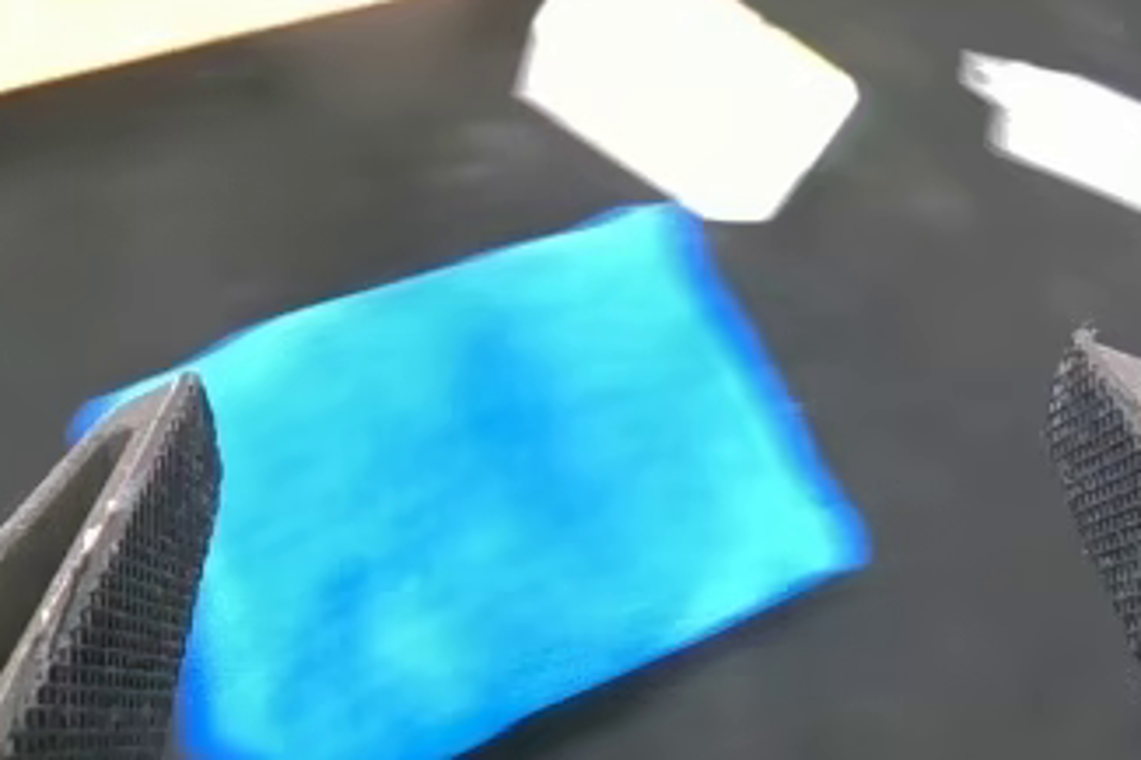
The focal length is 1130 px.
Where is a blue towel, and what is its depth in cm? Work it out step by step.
Position in the image: (530, 492)
Opposite edges: (361, 295), (553, 700)
Apparent size = sqrt((553 - 361)^2 + (700 - 295)^2) = 448 px
Actual size: about 11.2 cm
Distance = focal length * actual size / apparent size = 1130 * 11.2 / 448 = 28.2 cm
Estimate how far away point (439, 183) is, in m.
0.353
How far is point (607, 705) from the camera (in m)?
0.304
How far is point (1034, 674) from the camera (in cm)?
33.2
